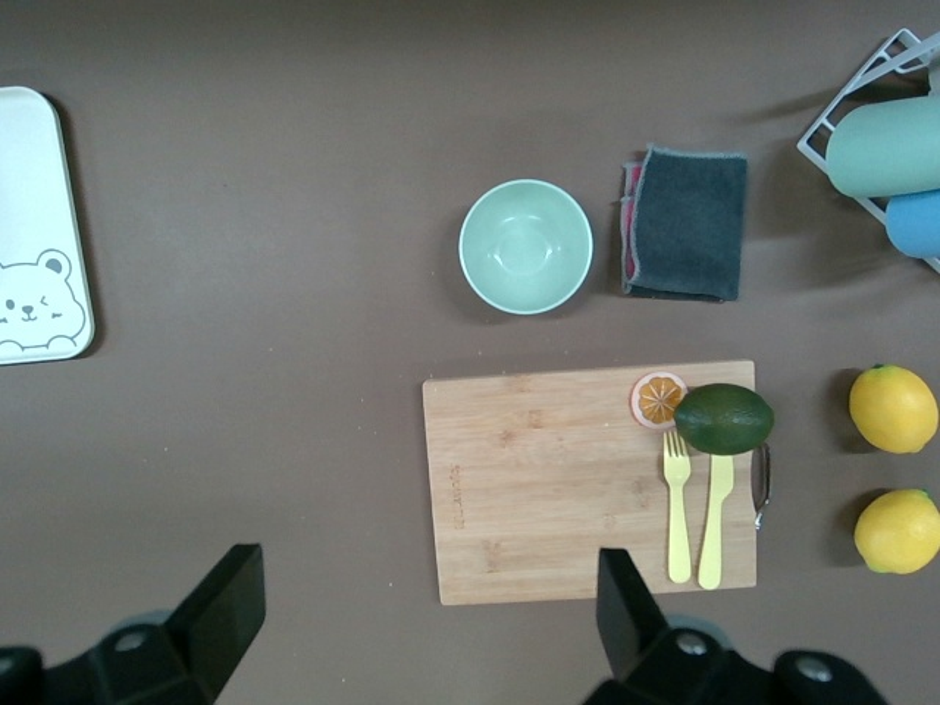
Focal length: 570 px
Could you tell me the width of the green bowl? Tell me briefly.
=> It measures about 121 millimeters.
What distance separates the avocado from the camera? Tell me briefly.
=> It's roughly 502 millimeters from the lens.
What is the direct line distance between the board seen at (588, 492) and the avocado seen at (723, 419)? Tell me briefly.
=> approx 151 millimeters
